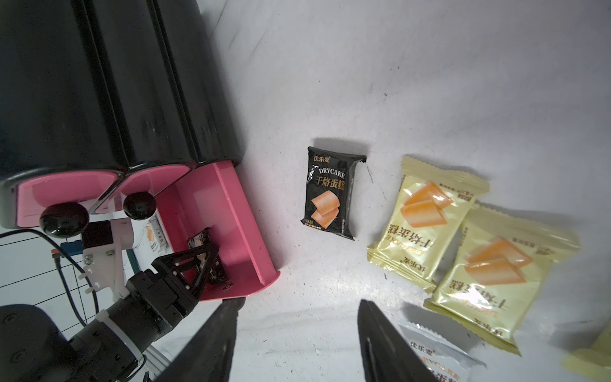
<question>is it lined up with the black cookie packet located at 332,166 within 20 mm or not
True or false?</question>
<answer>False.</answer>
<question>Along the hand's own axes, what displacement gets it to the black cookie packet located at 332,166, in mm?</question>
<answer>26 to the right; 24 up; 111 forward</answer>
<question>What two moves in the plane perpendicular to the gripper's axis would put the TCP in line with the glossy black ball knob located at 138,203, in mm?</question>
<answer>176 to the left; 26 down</answer>
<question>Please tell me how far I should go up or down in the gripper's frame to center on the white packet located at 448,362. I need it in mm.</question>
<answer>97 down</answer>
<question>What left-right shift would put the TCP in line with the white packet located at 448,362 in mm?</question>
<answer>115 to the right</answer>
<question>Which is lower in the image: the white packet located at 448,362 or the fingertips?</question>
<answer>The white packet located at 448,362.</answer>
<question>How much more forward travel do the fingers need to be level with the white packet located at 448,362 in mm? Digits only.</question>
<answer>31</answer>
